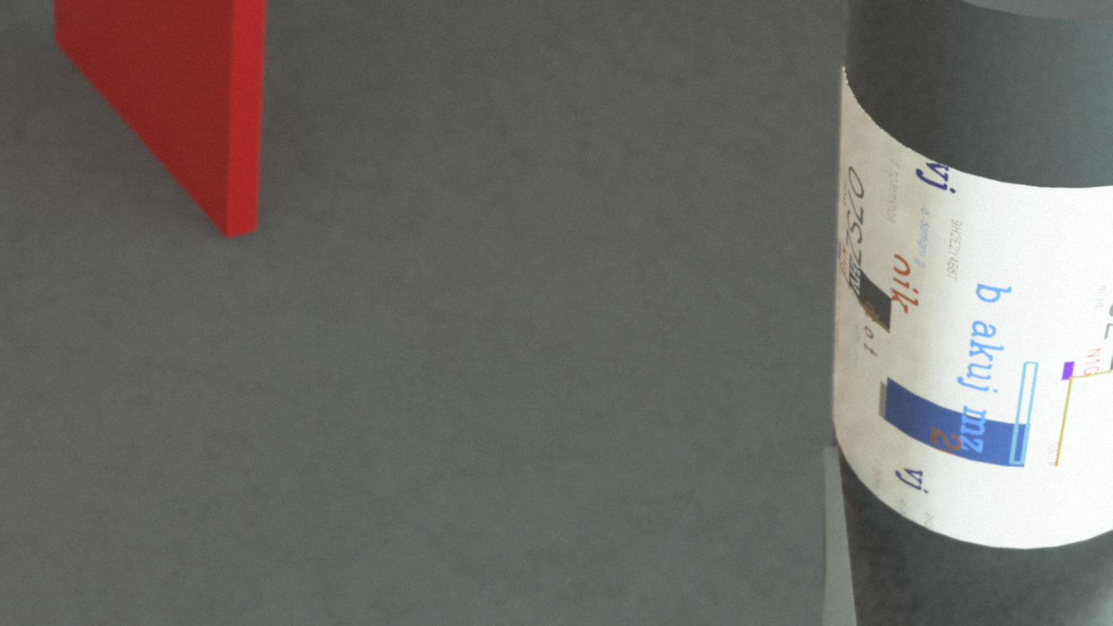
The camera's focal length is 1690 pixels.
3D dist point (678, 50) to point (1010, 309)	215 centimetres.
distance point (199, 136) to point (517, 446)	54 centimetres.
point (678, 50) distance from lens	248 centimetres.
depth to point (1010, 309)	36 centimetres.
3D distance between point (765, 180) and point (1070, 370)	187 centimetres.
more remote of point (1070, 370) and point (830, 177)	Point (830, 177).
